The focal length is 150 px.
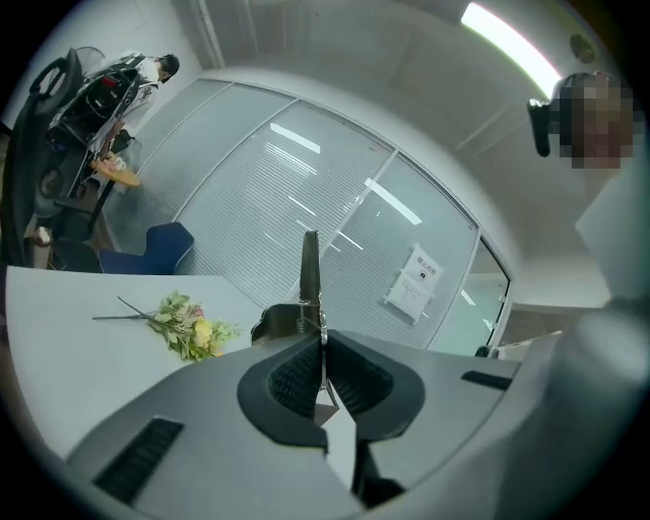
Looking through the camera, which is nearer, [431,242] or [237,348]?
[237,348]

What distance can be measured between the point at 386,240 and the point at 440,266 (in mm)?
512

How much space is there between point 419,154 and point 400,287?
1229 mm

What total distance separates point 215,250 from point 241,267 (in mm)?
231

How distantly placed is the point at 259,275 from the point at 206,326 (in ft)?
2.07

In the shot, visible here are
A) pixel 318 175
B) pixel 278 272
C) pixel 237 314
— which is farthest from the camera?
pixel 318 175

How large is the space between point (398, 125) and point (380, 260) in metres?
1.39

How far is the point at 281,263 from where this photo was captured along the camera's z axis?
94.9 centimetres

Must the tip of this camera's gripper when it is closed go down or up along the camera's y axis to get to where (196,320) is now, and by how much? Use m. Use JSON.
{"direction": "down", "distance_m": 0.105}

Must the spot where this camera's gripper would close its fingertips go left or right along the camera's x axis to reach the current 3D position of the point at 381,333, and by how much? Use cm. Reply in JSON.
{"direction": "right", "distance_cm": 38.9}

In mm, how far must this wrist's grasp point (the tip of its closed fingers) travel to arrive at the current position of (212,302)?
699

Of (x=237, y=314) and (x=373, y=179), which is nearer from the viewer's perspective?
(x=237, y=314)

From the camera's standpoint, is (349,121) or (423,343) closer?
(423,343)

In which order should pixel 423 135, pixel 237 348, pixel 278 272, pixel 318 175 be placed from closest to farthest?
pixel 237 348 → pixel 278 272 → pixel 318 175 → pixel 423 135

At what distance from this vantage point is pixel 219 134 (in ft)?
3.33

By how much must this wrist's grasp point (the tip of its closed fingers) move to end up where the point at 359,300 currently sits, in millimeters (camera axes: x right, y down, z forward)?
(223, 226, 859)

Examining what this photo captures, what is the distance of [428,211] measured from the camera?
3.533 feet

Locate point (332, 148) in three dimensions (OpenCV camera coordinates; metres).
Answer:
(0.072, -0.866, 1.071)

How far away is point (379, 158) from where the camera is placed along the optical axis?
3.598 ft

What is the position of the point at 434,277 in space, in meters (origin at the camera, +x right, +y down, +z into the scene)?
(0.841, 0.155, 1.017)

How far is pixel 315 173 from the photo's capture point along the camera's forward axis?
40.71 inches

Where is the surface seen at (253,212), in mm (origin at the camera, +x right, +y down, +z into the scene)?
(-476, -305, 969)

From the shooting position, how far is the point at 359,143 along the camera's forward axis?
109.9cm

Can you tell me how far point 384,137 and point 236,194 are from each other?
1.32 meters

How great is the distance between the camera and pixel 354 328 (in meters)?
0.95

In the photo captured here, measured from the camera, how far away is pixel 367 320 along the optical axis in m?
0.96

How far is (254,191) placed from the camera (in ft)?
3.23
